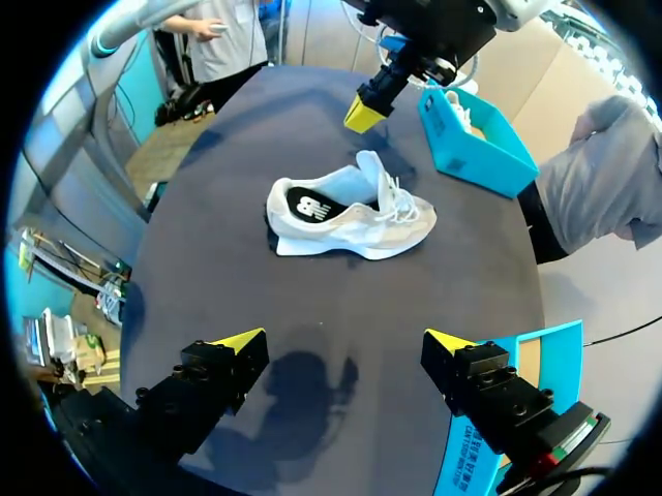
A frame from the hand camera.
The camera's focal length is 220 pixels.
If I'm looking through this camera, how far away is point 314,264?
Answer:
35.1 centimeters.
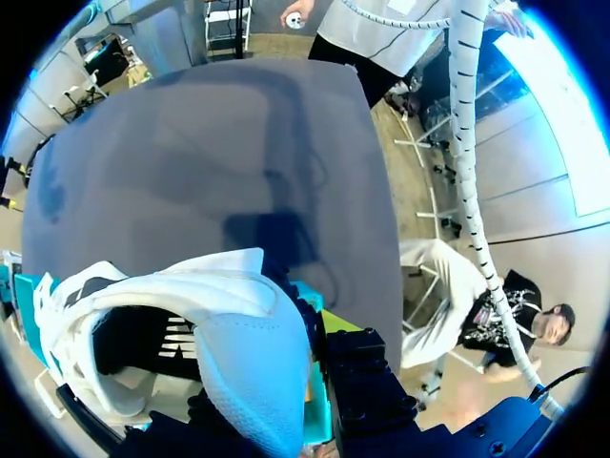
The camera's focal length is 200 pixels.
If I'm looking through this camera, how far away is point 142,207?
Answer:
34.2 centimeters.
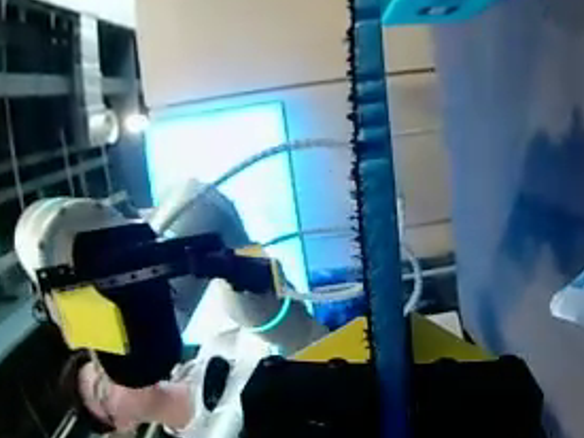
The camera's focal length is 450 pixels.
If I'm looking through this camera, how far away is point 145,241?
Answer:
28.5 centimeters.
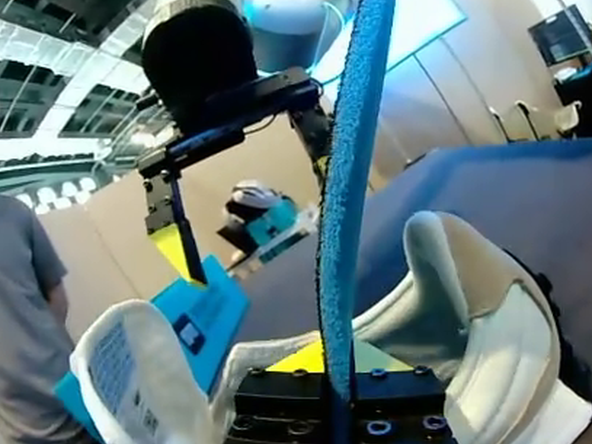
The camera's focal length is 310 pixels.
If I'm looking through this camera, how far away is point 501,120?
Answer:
164.9 centimeters.
